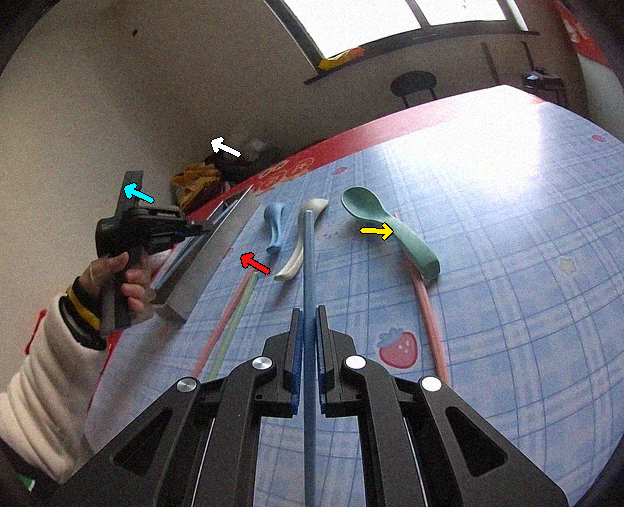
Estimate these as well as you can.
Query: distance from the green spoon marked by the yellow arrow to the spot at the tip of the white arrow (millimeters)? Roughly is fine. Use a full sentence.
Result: The direct distance between the green spoon marked by the yellow arrow and the spot at the tip of the white arrow works out to 1503 millimeters.
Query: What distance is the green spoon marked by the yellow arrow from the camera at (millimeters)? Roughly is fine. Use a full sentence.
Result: In this image, the depth of the green spoon marked by the yellow arrow is roughly 181 millimeters.
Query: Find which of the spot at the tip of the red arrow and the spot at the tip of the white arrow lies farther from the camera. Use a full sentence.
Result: Of the two, the spot at the tip of the red arrow and the spot at the tip of the white arrow, the farther is the spot at the tip of the white arrow.
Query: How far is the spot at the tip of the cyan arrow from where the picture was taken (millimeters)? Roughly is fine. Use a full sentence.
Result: The camera is separated from the spot at the tip of the cyan arrow by 247 millimeters.
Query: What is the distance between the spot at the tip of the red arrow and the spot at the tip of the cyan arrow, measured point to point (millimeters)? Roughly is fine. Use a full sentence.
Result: The distance from the spot at the tip of the red arrow to the spot at the tip of the cyan arrow is 198 millimeters.
